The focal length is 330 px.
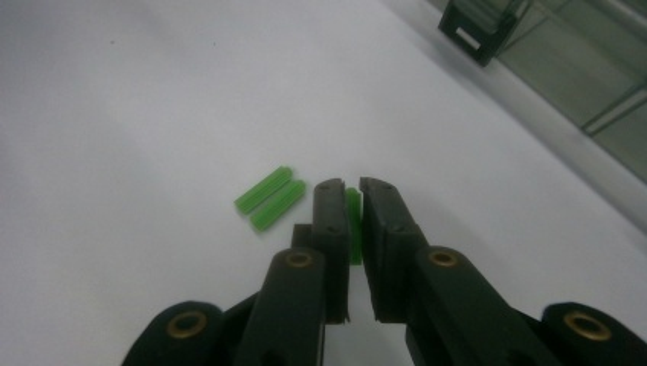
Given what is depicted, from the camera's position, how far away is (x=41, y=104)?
153 millimetres

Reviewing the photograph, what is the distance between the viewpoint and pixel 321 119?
0.142m

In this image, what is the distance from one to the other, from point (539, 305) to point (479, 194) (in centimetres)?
4.3

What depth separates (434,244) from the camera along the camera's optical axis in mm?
124

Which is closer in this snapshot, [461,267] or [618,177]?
[461,267]

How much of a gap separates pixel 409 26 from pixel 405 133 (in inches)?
2.15

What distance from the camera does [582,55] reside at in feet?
0.459

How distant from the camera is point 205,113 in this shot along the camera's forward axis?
14.6 centimetres

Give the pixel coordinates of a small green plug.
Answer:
(351, 221)

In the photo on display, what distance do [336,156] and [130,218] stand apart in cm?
8.8

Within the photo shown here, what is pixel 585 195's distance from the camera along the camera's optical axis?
12.5 centimetres

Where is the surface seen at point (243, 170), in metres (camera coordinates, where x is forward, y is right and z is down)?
(0.137, -0.033, -0.006)

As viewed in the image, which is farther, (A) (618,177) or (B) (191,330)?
(A) (618,177)

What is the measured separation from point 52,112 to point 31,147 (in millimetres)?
18

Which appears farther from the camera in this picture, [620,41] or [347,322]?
[620,41]

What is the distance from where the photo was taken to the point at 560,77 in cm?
12.0

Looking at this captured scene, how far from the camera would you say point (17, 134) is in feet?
0.488

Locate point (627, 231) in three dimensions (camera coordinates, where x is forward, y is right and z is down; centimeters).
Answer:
(12.0, 11.2, 1.7)
